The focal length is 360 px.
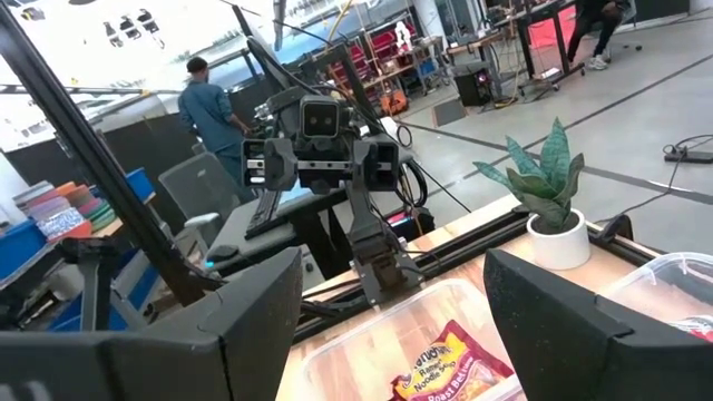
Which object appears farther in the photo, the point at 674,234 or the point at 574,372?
the point at 674,234

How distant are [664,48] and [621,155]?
302.9cm

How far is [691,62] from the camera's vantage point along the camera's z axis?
3715 millimetres

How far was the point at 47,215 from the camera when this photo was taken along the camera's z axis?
7.520 ft

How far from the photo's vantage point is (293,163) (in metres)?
0.411

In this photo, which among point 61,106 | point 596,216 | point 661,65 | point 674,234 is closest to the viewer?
point 61,106

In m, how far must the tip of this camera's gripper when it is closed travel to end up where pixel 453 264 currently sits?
0.717

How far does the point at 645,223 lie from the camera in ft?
6.374

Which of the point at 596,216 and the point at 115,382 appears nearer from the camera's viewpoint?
the point at 115,382

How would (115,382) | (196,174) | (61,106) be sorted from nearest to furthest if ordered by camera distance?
(115,382) < (61,106) < (196,174)

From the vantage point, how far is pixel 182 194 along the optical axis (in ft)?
10.020

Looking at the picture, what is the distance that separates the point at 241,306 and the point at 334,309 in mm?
738

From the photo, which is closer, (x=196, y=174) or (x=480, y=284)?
(x=480, y=284)

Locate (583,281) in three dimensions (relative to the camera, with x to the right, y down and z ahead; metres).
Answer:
(0.379, 0.134, 0.615)

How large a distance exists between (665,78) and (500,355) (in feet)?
14.951

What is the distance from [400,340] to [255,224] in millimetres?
872

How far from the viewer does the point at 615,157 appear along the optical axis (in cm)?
269.2

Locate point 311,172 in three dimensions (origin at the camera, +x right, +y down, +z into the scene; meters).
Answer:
(-0.063, -0.038, 0.441)

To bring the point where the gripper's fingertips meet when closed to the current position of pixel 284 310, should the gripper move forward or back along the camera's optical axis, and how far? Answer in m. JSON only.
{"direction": "back", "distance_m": 0.022}

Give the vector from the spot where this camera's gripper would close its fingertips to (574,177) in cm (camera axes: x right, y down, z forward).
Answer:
(33.3, -6.0, 47.3)

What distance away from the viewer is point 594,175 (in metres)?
2.610

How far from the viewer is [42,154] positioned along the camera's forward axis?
3258 mm

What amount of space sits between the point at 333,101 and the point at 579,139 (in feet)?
11.237

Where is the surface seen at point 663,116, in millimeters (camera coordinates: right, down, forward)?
(2502, -721, 2971)

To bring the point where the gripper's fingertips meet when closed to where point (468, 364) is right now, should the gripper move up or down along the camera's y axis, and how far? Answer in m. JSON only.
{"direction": "down", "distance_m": 0.187}

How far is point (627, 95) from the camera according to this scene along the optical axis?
11.821 feet

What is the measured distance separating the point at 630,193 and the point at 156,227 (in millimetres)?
2603
